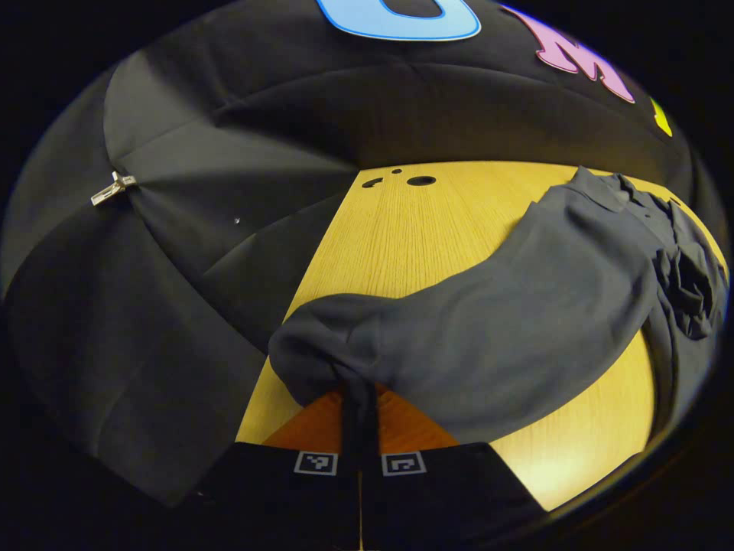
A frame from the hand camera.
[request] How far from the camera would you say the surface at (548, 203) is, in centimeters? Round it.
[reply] 27 cm or so.
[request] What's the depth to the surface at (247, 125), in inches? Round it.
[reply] 15 in from the camera.
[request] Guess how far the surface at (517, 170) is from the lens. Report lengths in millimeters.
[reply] Roughly 401 mm from the viewpoint.
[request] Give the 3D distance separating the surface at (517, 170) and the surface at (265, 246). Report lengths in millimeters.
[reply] Looks like 593 mm.
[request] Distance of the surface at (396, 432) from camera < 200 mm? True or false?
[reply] True
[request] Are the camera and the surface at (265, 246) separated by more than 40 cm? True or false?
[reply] True
